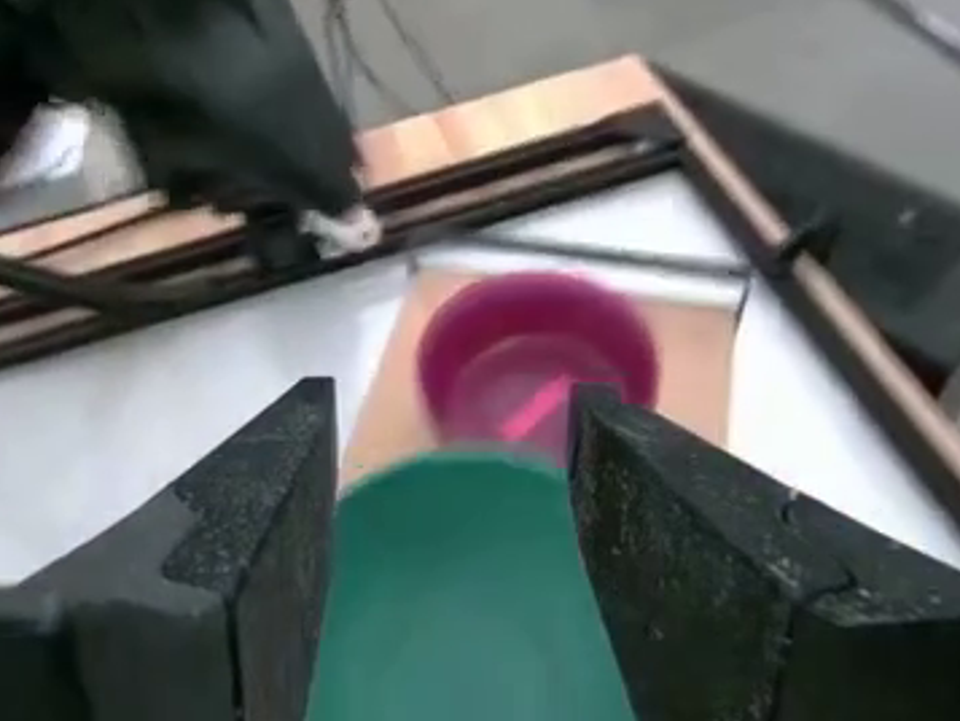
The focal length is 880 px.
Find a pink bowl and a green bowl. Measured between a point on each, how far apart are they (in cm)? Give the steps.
Pink bowl: pixel (533, 332), depth ≈ 48.6 cm
Green bowl: pixel (461, 582), depth ≈ 35.9 cm
Gap across the image ≈ 10.8 cm
Depth gap = 48.6 - 35.9 = 12.7 cm
Distance = √(gap across the image² + depth gap²) = √(10.8² + 12.7²) = 16.7 cm
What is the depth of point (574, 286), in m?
0.468
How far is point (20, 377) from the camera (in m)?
0.763
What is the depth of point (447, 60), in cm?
281.4
